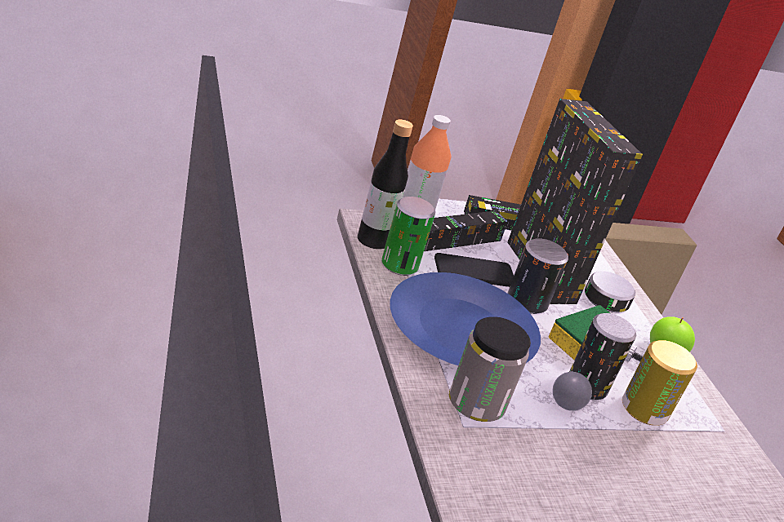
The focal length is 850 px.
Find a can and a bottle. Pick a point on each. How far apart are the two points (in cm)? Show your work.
Can: at (659, 382), depth ≈ 122.6 cm
Bottle: at (385, 188), depth ≈ 143.7 cm
Offset in the image plane ≈ 49.5 cm
Depth offset = 143.7 − 122.6 = 21.1 cm
Distance = √(offset in the image plane² + depth offset²) = √(49.5² + 21.1²) = 53.8 cm
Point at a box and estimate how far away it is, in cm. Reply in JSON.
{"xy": [576, 192], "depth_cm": 141.4}
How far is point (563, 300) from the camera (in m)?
1.486
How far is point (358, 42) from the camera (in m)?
5.161
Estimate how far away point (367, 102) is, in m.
4.429
